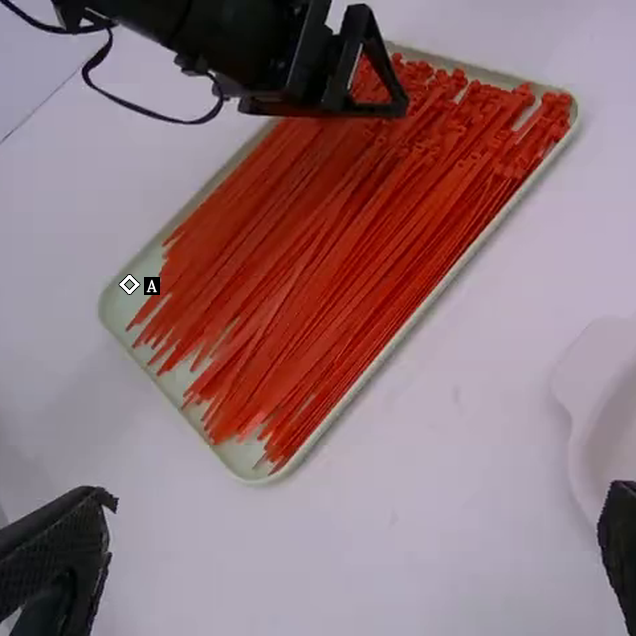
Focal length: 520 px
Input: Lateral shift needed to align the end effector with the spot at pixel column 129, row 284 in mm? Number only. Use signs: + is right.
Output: -205
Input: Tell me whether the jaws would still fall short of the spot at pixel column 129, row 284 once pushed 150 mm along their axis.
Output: Yes.
